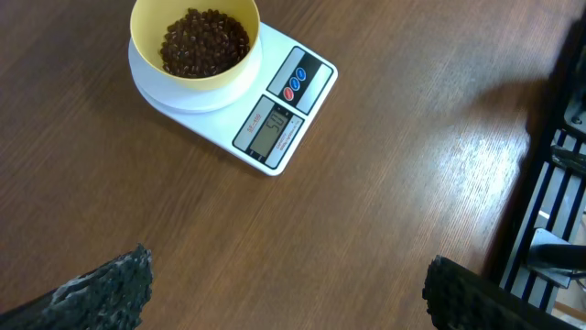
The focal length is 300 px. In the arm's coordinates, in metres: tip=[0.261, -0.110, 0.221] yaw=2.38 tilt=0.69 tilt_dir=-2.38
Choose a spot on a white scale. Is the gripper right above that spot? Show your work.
White scale: pixel (253, 115)
Spot straight below the gripper: (284, 245)
Offset right in the picture ≈ -0.037 m
Offset up in the picture ≈ 0.139 m
Picture right, in the arm's axes = (cos(yaw), sin(yaw)) = (cos(2.38), sin(2.38)) = (-0.724, 0.690)
Picture up, in the arm's axes = (-sin(yaw), cos(yaw)) = (-0.690, -0.724)
Move = offset right × picture right + offset up × picture up = -0.037 × (-0.724, 0.690) + 0.139 × (-0.690, -0.724) = (-0.069, -0.126) m
Goal = tip + move = (0.261, -0.110) + (-0.069, -0.126) = (0.192, -0.236) m
Length of the move = √((-0.069)² + (-0.126)²) = 0.144 m
Lined up (within 0.02 m)? 0.144 ≥ 0.02, so no
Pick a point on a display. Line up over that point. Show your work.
Display: pixel (276, 123)
Spot straight below the gripper: (284, 245)
Offset right in the picture ≈ -0.012 m
Offset up in the picture ≈ 0.133 m
Picture right, in the arm's axes = (cos(yaw), sin(yaw)) = (cos(2.38), sin(2.38)) = (-0.724, 0.690)
Picture up, in the arm's axes = (-sin(yaw), cos(yaw)) = (-0.690, -0.724)
Move = offset right × picture right + offset up × picture up = -0.012 × (-0.724, 0.690) + 0.133 × (-0.690, -0.724) = (-0.083, -0.105) m
Goal = tip + move = (0.261, -0.110) + (-0.083, -0.105) = (0.178, -0.215) m
Length of the move = √((-0.083)² + (-0.105)²) = 0.134 m
Lined up before moving (within 0.02 m)? 0.134 ≥ 0.02, so no
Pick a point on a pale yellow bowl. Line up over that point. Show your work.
Pale yellow bowl: pixel (156, 13)
Spot straight below the gripper: (284, 245)
Offset right in the picture ≈ -0.134 m
Offset up in the picture ≈ 0.227 m
Picture right, in the arm's axes = (cos(yaw), sin(yaw)) = (cos(2.38), sin(2.38)) = (-0.724, 0.690)
Picture up, in the arm's axes = (-sin(yaw), cos(yaw)) = (-0.690, -0.724)
Move = offset right × picture right + offset up × picture up = -0.134 × (-0.724, 0.690) + 0.227 × (-0.690, -0.724) = (-0.060, -0.257) m
Goal = tip + move = (0.261, -0.110) + (-0.060, -0.257) = (0.201, -0.367) m
Length of the move = √((-0.060)² + (-0.257)²) = 0.264 m
Lined up before moving (within 0.02 m)? 0.264 ≥ 0.02, so no
